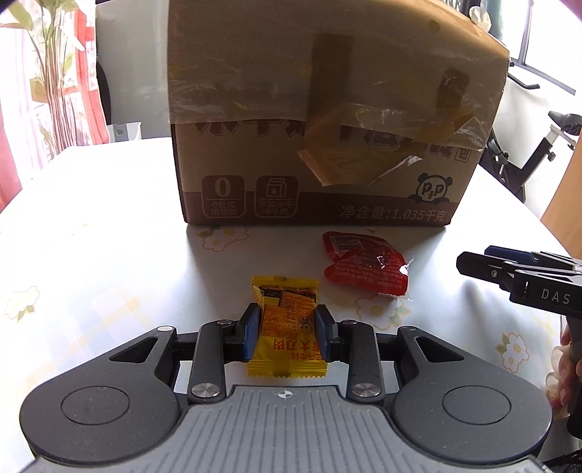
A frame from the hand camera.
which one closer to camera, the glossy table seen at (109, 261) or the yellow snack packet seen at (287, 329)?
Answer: The yellow snack packet is closer to the camera.
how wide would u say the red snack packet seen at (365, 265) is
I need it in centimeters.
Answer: Around 6.7 centimeters across.
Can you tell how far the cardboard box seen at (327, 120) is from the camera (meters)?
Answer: Somewhere near 0.182 meters.
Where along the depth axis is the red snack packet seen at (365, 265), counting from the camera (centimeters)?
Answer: About 20.0 centimeters.
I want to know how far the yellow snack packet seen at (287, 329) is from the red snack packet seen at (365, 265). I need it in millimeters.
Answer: 88 millimeters
